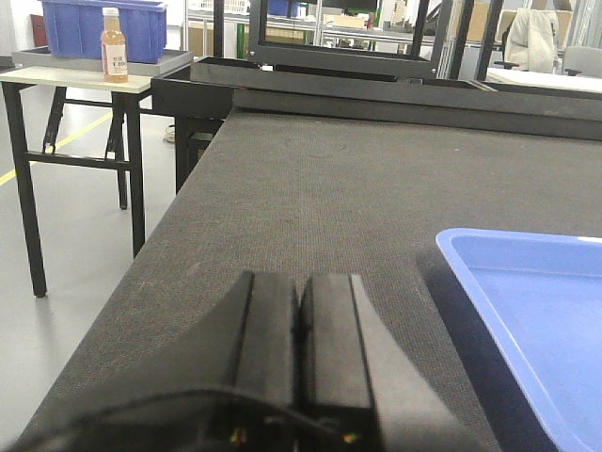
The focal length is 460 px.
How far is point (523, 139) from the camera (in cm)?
91.6
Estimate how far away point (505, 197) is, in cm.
61.3
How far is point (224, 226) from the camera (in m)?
0.465
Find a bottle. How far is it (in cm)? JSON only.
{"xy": [114, 42], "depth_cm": 119.1}
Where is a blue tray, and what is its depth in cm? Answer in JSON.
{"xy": [536, 321], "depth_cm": 36.1}
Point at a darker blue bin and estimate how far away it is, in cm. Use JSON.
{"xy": [75, 32], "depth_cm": 130.3}
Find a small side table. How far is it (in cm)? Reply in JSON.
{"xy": [76, 79], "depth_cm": 120.6}
